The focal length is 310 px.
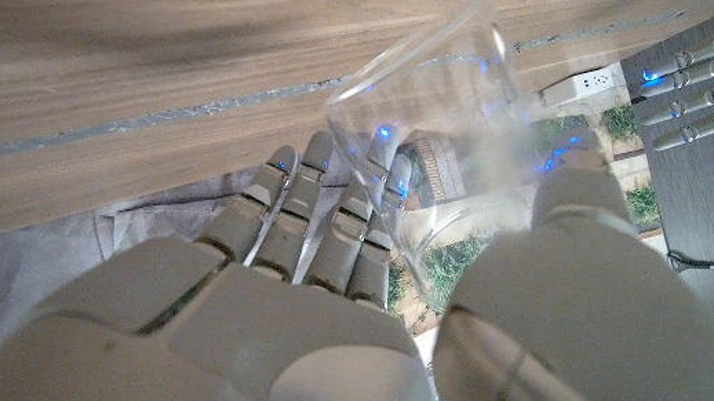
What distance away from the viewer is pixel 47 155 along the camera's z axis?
218mm

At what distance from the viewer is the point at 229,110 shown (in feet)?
0.838

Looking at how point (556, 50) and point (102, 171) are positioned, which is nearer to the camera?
point (102, 171)

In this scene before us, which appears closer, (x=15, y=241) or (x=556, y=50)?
(x=15, y=241)

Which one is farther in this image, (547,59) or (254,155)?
(547,59)

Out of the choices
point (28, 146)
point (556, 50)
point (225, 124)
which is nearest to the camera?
point (28, 146)

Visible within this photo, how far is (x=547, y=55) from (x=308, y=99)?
37.1cm

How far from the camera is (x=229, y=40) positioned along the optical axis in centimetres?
17.0

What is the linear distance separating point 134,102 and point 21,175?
14.0 centimetres

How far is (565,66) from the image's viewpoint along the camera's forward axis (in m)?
0.587

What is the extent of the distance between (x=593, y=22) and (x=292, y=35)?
0.378 metres

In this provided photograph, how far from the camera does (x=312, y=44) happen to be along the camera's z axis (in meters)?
0.204

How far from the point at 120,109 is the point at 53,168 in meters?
0.112

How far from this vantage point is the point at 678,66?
1.051 ft

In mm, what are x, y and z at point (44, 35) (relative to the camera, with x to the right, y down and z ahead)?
(-130, -64, 123)

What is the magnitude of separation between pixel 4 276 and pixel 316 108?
42.5 centimetres

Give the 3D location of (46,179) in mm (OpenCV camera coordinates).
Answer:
(-276, -17, 258)

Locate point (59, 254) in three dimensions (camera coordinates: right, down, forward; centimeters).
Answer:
(-38.0, 6.4, 37.1)

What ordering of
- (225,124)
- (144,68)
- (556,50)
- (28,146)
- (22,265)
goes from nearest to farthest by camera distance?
(144,68)
(28,146)
(225,124)
(22,265)
(556,50)

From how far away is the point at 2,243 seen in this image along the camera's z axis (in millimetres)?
351

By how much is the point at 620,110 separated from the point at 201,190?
1.037 m

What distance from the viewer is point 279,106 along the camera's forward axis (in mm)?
285

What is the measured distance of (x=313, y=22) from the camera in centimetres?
18.2
